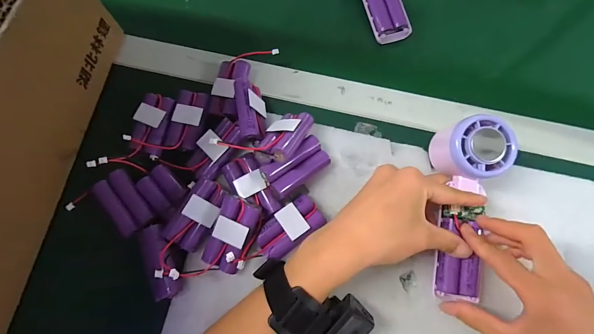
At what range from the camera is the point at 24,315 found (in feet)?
1.010

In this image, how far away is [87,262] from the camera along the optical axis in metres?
0.378

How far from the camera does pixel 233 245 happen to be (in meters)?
0.278

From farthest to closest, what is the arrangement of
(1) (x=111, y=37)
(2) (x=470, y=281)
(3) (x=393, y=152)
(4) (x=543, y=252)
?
(1) (x=111, y=37) > (3) (x=393, y=152) > (2) (x=470, y=281) > (4) (x=543, y=252)

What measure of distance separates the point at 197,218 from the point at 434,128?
261 millimetres

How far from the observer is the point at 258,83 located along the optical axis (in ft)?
1.163

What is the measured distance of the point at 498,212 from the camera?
1.041 feet

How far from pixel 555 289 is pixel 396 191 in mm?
129

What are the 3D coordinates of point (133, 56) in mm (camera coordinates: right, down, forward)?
(-202, -136, 386)

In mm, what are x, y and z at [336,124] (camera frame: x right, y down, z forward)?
(44, -48, 350)

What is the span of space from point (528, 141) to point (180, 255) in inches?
14.87

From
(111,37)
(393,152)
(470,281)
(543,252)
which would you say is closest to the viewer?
(543,252)

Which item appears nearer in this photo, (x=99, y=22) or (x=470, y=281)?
(x=470, y=281)

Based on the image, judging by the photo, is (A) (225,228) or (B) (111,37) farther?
(B) (111,37)

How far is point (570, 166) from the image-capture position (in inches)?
12.86

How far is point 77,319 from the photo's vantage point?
36.5cm

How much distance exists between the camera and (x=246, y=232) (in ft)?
0.909

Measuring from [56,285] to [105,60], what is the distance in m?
0.255

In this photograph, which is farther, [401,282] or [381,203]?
[401,282]

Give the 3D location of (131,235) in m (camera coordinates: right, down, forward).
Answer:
(-0.162, 0.067, 0.305)

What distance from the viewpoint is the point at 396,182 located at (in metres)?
0.250

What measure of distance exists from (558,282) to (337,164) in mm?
198

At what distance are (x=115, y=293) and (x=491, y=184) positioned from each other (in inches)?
18.84
